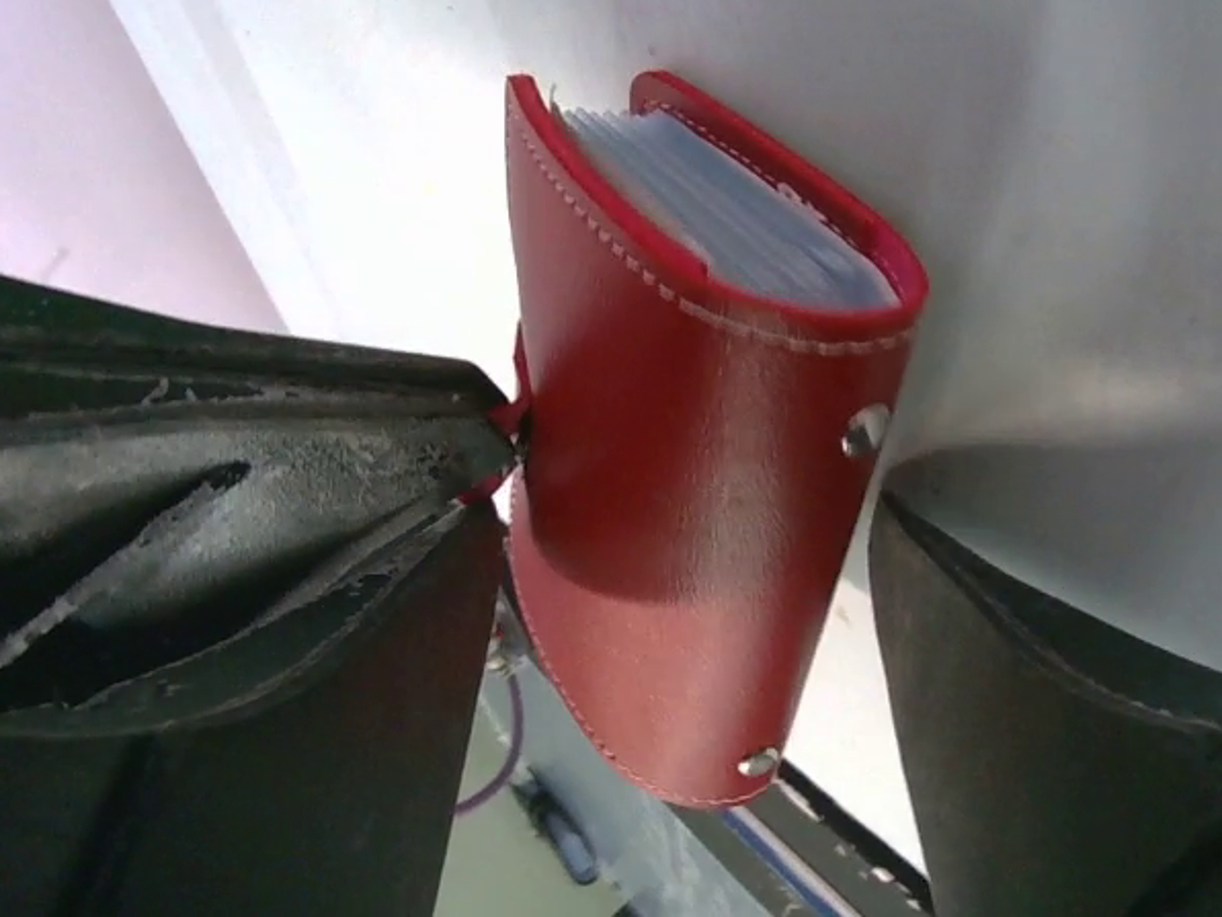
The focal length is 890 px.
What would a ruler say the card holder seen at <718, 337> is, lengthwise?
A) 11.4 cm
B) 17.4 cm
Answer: A
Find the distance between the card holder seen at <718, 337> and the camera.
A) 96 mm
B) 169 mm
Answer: A
